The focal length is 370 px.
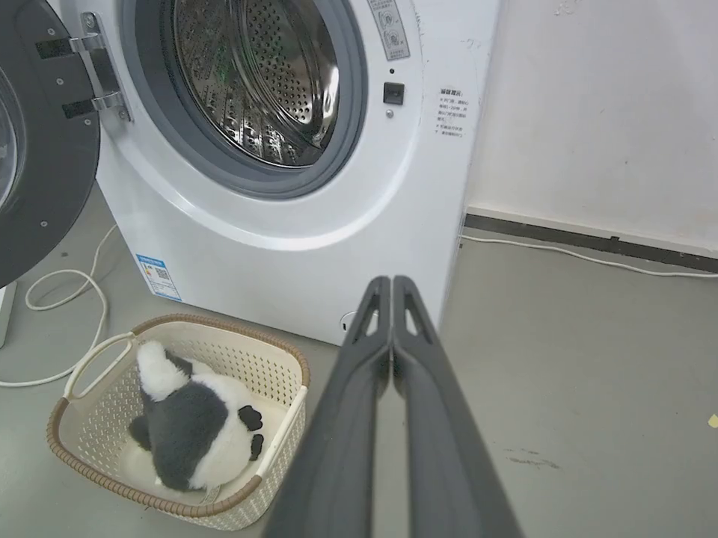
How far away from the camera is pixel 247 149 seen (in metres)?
0.588

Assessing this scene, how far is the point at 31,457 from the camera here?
0.574 metres

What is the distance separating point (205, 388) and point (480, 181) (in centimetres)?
78.0

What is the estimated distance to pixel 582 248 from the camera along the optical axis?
94.1cm

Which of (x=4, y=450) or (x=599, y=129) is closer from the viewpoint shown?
(x=4, y=450)

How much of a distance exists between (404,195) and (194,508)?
1.353 ft

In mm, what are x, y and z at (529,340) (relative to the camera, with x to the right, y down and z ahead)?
(352, 147, 732)

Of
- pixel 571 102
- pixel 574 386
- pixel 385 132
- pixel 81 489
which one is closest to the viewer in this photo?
pixel 385 132

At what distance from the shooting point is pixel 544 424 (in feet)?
1.955

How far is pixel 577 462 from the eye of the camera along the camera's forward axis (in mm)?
546

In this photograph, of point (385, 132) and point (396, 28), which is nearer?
point (396, 28)

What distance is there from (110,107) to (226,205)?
0.677ft

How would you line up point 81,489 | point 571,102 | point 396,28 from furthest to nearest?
point 571,102, point 81,489, point 396,28

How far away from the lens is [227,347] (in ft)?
1.964

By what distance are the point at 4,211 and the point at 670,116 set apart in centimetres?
115.8

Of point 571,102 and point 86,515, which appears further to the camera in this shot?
point 571,102

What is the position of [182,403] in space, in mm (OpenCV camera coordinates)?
(-238, 181, 507)

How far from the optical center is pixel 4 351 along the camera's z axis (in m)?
0.736

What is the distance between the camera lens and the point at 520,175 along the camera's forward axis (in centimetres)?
89.3

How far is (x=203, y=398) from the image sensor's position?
20.00 inches

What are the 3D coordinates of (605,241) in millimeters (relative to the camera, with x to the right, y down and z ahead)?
(645, -72, 912)

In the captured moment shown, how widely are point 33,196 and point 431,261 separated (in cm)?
53.2

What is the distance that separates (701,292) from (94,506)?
4.148ft
